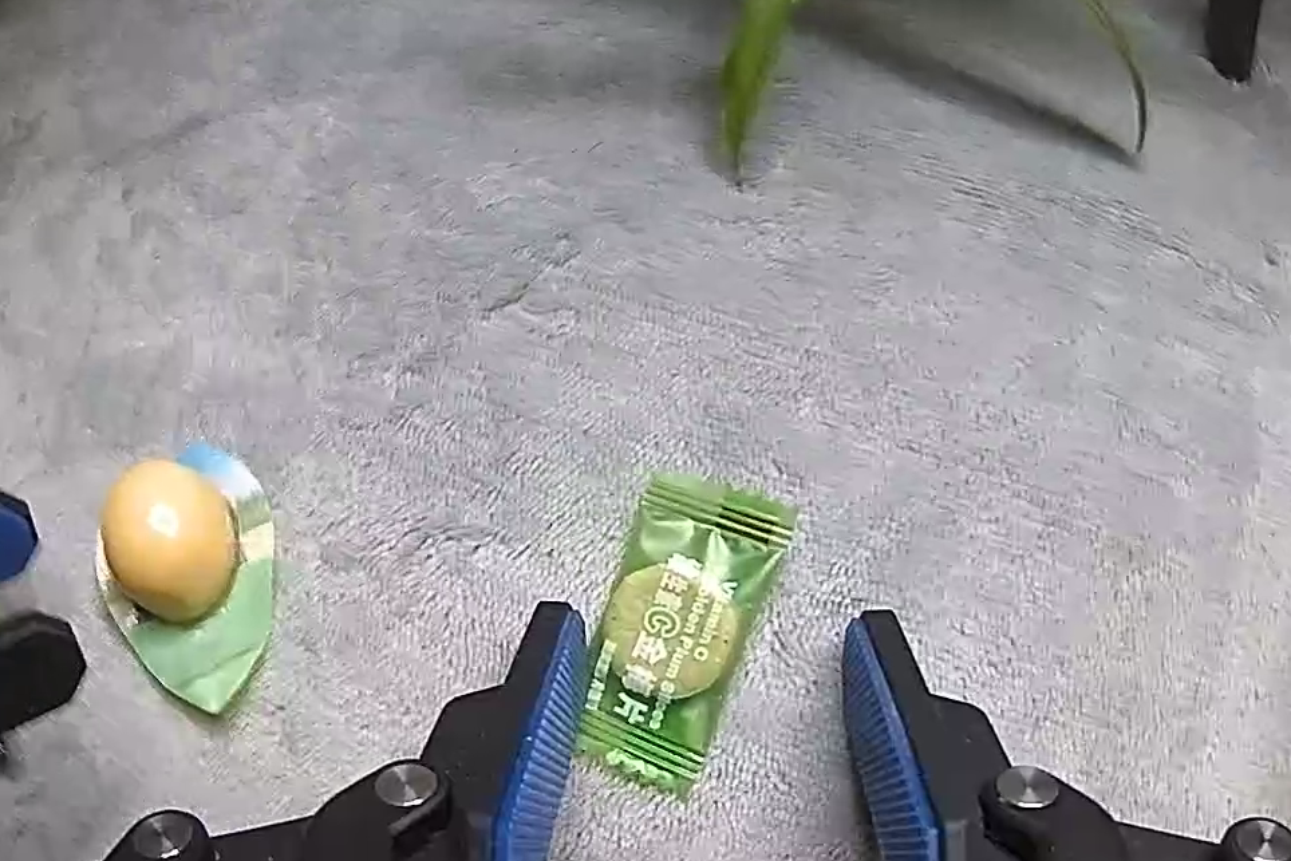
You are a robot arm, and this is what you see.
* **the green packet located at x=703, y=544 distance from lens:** 12.9 cm
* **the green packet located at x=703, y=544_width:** 2.2 cm
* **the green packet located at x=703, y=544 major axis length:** 4.9 cm
